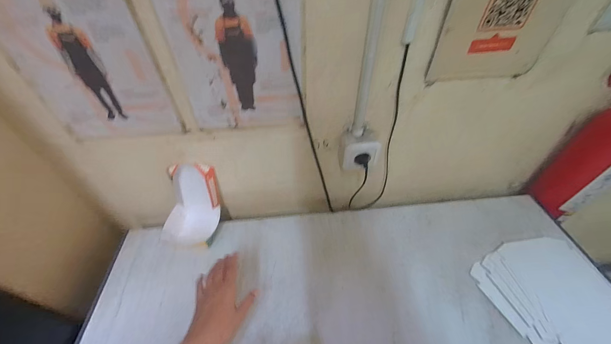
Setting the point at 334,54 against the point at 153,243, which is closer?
the point at 334,54

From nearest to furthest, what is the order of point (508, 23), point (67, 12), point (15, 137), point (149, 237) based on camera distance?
1. point (67, 12)
2. point (508, 23)
3. point (15, 137)
4. point (149, 237)

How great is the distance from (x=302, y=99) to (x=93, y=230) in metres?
0.60

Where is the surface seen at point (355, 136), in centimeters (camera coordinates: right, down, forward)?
(10.7, -7.6, 54.9)

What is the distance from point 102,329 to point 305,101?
59.0cm

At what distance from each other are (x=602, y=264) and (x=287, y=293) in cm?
190.1

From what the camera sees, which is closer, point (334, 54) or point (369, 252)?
point (334, 54)

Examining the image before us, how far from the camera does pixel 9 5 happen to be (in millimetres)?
345

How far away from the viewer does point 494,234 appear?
0.64m

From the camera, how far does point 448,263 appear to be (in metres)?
0.58

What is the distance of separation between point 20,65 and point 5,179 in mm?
229

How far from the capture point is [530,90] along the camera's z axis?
59.5 centimetres

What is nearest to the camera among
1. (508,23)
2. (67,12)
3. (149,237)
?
(67,12)

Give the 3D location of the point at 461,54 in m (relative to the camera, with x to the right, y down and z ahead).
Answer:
(0.275, -0.207, 0.452)

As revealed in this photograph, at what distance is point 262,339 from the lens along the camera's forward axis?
0.48 metres

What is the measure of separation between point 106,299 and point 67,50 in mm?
476

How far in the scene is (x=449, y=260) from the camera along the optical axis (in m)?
0.58

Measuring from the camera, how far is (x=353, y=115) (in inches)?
21.04

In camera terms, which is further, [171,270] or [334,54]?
[171,270]

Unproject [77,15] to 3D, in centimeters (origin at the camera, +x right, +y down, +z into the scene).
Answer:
(-32.1, -22.0, 36.2)

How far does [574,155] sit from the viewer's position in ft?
2.05

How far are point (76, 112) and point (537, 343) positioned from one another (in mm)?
941

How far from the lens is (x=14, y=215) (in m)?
0.49
